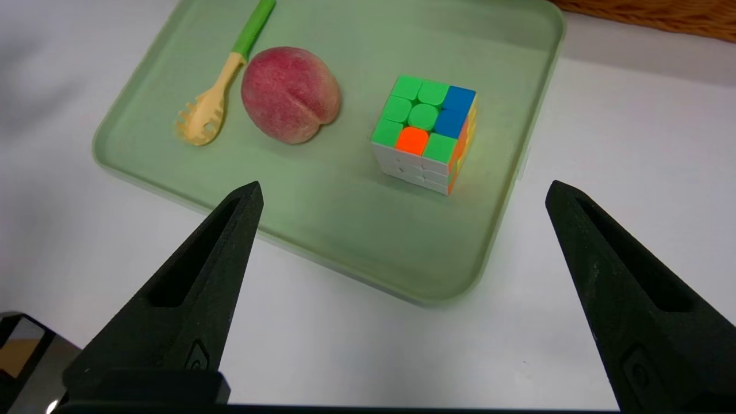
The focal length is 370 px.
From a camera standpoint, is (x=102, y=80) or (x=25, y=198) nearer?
(x=25, y=198)

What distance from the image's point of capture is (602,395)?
22.4 cm

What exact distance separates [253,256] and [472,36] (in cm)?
26.2

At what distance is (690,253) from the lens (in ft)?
0.781

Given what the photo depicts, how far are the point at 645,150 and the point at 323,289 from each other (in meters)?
0.254

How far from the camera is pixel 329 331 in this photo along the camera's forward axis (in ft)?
0.885

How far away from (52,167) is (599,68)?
0.517 m

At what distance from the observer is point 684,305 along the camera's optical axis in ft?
0.244

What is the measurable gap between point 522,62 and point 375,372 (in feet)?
0.873

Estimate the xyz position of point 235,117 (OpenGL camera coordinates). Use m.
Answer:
(-0.126, 0.086, -0.345)

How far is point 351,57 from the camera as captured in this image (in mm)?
340

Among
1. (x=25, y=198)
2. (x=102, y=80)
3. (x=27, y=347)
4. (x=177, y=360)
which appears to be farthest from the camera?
(x=102, y=80)

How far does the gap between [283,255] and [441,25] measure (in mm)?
242

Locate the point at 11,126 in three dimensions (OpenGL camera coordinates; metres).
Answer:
(-0.397, 0.092, -0.409)

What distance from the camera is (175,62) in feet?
1.259

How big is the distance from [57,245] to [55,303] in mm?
55

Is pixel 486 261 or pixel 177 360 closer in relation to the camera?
pixel 177 360

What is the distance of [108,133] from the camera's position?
0.368 meters

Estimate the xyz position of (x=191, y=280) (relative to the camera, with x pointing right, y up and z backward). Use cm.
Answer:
(-4.1, -1.6, -8.4)

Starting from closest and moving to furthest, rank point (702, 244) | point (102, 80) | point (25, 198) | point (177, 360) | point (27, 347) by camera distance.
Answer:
point (177, 360) < point (702, 244) < point (27, 347) < point (25, 198) < point (102, 80)

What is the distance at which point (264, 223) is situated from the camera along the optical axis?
0.306 meters

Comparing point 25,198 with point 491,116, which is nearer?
point 491,116

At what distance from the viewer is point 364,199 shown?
295 millimetres
